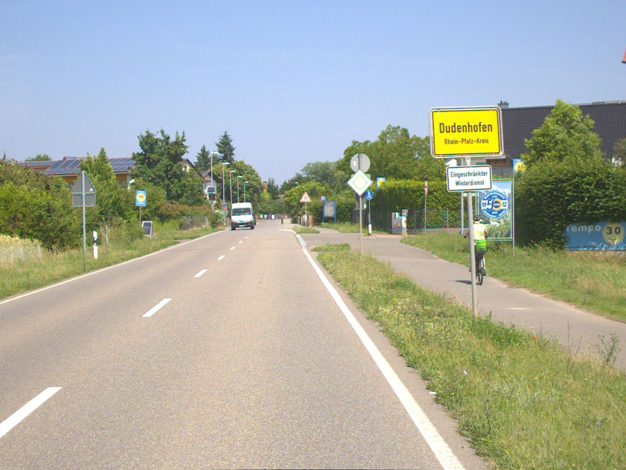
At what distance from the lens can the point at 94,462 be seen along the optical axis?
8.38 m

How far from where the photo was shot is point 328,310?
837 inches

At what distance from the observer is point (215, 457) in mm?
8509

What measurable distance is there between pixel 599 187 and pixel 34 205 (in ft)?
77.2

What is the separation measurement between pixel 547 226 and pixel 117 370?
37197 millimetres

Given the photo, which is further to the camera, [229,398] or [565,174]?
[565,174]

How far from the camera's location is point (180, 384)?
12032 millimetres

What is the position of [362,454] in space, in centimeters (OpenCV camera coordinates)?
(32, 140, 864)

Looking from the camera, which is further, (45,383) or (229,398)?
(45,383)

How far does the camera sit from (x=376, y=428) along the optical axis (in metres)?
9.67

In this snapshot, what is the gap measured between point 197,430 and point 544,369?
181 inches

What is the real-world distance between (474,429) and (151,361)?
5328 millimetres

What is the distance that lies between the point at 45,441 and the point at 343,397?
2.94 metres

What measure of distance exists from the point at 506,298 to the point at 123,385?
18.9 m

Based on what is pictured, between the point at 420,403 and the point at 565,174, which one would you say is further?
the point at 565,174

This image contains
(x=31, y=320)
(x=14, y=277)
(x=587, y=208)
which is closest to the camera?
(x=31, y=320)

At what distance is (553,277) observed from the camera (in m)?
36.3

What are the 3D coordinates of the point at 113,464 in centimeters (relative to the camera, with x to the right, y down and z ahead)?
(-124, 141, 830)

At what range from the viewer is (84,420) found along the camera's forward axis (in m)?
10.0

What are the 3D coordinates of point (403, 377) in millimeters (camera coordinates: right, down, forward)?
(851, 1329, 12601)

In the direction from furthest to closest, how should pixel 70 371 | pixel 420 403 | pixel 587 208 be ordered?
1. pixel 587 208
2. pixel 70 371
3. pixel 420 403

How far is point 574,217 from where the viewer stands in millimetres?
46973

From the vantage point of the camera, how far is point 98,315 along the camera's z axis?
2053cm
